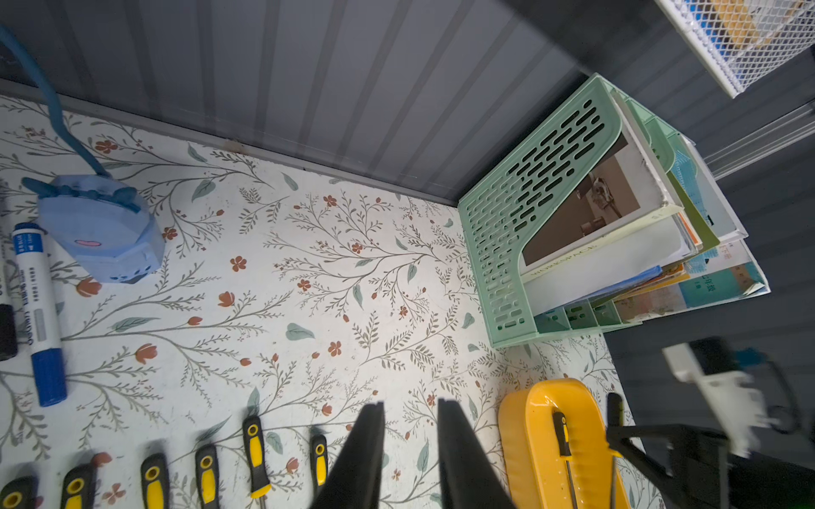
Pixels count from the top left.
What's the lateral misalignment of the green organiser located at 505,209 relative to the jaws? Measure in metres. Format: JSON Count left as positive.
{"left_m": -0.154}

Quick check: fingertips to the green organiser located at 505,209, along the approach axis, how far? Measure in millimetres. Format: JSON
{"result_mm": 364}

